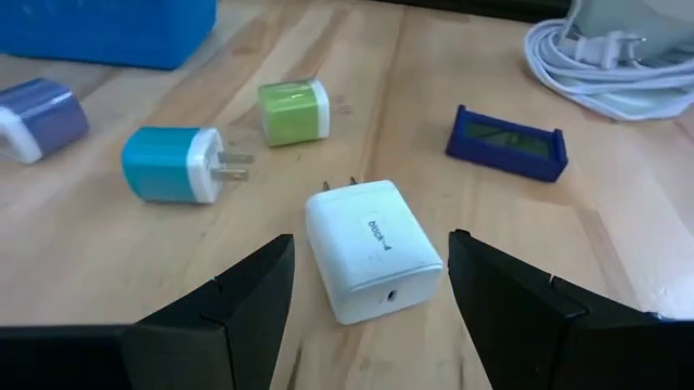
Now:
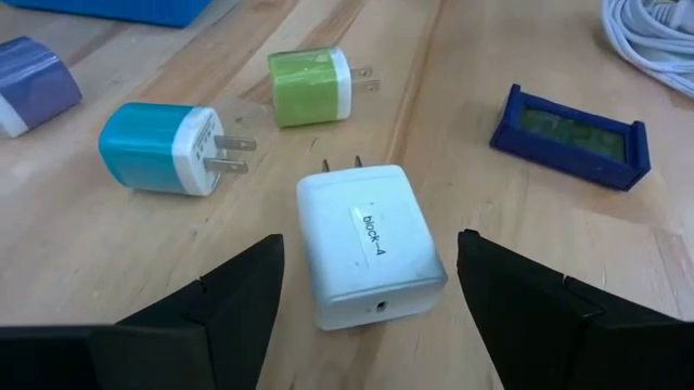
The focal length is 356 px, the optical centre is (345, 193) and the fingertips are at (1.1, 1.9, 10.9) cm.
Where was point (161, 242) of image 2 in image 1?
[174, 243]
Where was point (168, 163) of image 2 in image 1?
[182, 173]
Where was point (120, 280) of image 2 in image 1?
[141, 275]
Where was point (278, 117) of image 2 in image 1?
[267, 138]
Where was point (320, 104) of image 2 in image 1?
[304, 125]
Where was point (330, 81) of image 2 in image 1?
[312, 106]
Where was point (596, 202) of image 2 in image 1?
[532, 192]
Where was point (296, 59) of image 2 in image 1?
[282, 89]
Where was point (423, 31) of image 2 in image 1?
[383, 67]
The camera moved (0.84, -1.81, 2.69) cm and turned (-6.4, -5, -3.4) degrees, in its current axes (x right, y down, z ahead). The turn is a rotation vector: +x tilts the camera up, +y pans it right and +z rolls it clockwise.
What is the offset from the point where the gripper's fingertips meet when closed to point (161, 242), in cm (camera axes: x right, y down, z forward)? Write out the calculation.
In image 1: (174, 243)
Lens distortion: small
Corrected for the turn = (174, 243) rotated by (6.4, 5, 3.4) degrees = (211, 193)
Shift in x = 211 - 161 = 50 px
Pixels from centre = 211 - 345 = -134 px
Depth = (focal length * move right - pixels from centre * move ahead) / shift = (356 * 0.84 - (-134) * 2.69) / 50 = (299.04 - (-360.46)) / 50 = 659.5 / 50 = 13.2 cm
Right of the camera = (x - centre x) * depth / focal length = (161 - 345) * 13.2 / 356 = -6.8 cm
Down from the camera = (y - centre y) * depth / focal length = (242 - 193) * 13.2 / 356 = 1.8 cm
From the fingertips = (right, down, depth) - fingertips = (-6.8, 1.8, 13.2) - (1.1, 1.9, 10.9) = (-7.9, -0.1, 2.3) cm
Between the fingers? no
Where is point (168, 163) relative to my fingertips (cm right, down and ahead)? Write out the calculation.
In image 1: (182, 173)
Lens distortion: small
Corrected for the turn = (182, 173) rotated by (6.4, 5, 3.4) degrees = (219, 126)
Shift in x = 219 - 168 = 51 px
Pixels from centre = 219 - 345 = -126 px
Depth = (focal length * move right - pixels from centre * move ahead) / shift = (356 * 0.84 - (-126) * 2.69) / 51 = (299.04 - (-338.94)) / 51 = 637.98 / 51 = 12.5 cm
Right of the camera = (x - centre x) * depth / focal length = (168 - 345) * 12.5 / 356 = -6.2 cm
Down from the camera = (y - centre y) * depth / focal length = (163 - 193) * 12.5 / 356 = -1.1 cm
From the fingertips = (right, down, depth) - fingertips = (-6.2, -1.1, 12.5) - (1.1, 1.9, 10.9) = (-7.3, -3.0, 1.6) cm
Between the fingers? no
